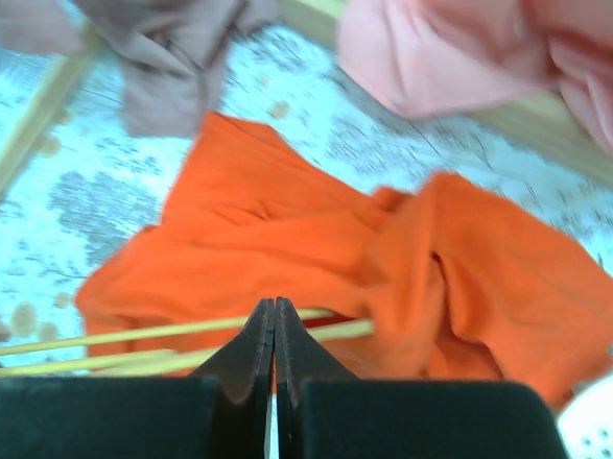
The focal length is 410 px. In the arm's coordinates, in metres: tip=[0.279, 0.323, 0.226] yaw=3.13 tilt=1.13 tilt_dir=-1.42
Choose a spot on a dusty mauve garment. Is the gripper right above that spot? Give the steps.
Dusty mauve garment: at (428, 56)
Spot straight below the gripper: (327, 323)
Gap right in the image ~ 0.071 m
Gap up in the image ~ 0.196 m
Image right, in the arm's axes = (cos(yaw), sin(yaw)) = (cos(3.13), sin(3.13)) = (-1.000, 0.012)
Image up, in the arm's axes = (-sin(yaw), cos(yaw)) = (-0.012, -1.000)
Move = gap right * image right + gap up * image up = 0.071 * (-1.000, 0.012) + 0.196 * (-0.012, -1.000) = (-0.073, -0.195) m
Target = tip + move = (0.279, 0.323) + (-0.073, -0.195) = (0.206, 0.128) m
Length of the move = sqrt((-0.073)**2 + (-0.195)**2) = 0.208 m
Lined up (within 0.02 m)? 0.208 >= 0.02, so no
